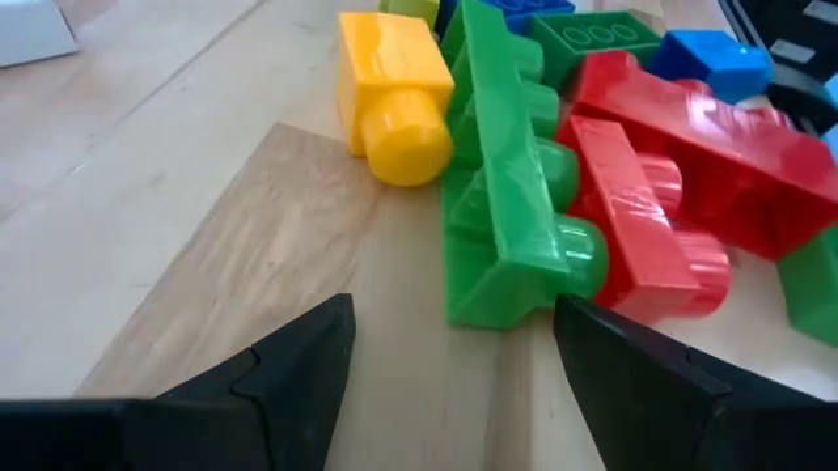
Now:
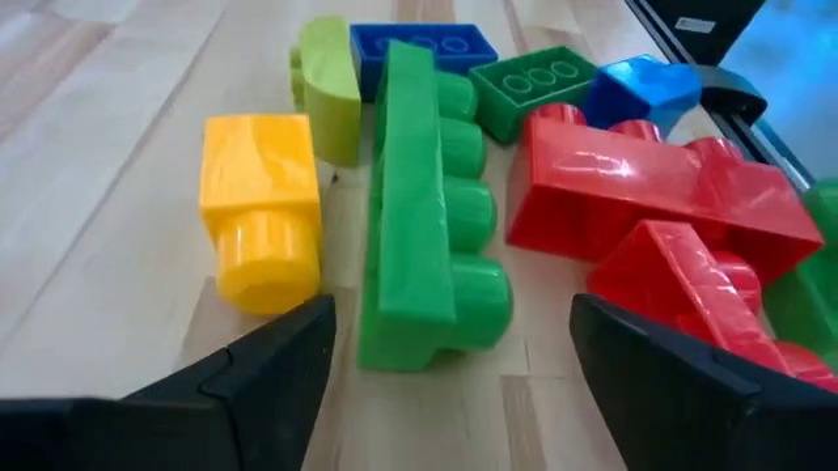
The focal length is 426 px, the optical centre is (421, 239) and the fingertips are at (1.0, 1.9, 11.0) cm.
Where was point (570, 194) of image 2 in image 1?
[613, 115]
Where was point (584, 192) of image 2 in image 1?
[628, 117]
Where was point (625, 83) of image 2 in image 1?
[689, 47]
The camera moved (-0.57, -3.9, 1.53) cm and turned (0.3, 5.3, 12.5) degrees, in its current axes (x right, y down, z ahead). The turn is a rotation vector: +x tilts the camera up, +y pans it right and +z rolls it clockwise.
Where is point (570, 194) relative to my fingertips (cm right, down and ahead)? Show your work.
In image 1: (613, 115)
Lens distortion: small
Without the rotation = (613, 115) rotated by (-0.3, -5.3, -12.5) degrees = (538, 88)
Shift in y = 88 − 194 = -106 px
Pixels from centre = 88 − 239 = -151 px
Depth = (focal length × move down − pixels from centre × move ahead) ÷ shift = (426 × (-3.9) − (-151) × 1.53) ÷ (-106) = (-1661.4 − (-231.03)) ÷ (-106) = -1430.37 ÷ (-106) = 13.5 cm
Right of the camera = (x − centre x) × depth ÷ focal length = (570 − 421) × 13.5 ÷ 426 = 4.7 cm
Down from the camera = (y − centre y) × depth ÷ focal length = (194 − 239) × 13.5 ÷ 426 = -1.4 cm
From the fingertips = (right, down, depth) − fingertips = (4.7, -1.4, 13.5) − (1.0, 1.9, 11.0) = (3.7, -3.3, 2.5) cm
Is that point where the fingertips would close? no
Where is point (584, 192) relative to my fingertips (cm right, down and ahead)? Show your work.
In image 1: (628, 117)
Lens distortion: small
Without the rotation = (628, 117) rotated by (-0.3, -5.3, -12.5) degrees = (552, 88)
Shift in y = 88 − 192 = -104 px
Pixels from centre = 88 − 239 = -151 px
Depth = (focal length × move down − pixels from centre × move ahead) ÷ shift = (426 × (-3.9) − (-151) × 1.53) ÷ (-104) = (-1661.4 − (-231.03)) ÷ (-104) = -1430.37 ÷ (-104) = 13.8 cm
Right of the camera = (x − centre x) × depth ÷ focal length = (584 − 421) × 13.8 ÷ 426 = 5.3 cm
Down from the camera = (y − centre y) × depth ÷ focal length = (192 − 239) × 13.8 ÷ 426 = -1.5 cm
From the fingertips = (right, down, depth) − fingertips = (5.3, -1.5, 13.8) − (1.0, 1.9, 11.0) = (4.3, -3.4, 2.8) cm
Is that point where the fingertips would close? no
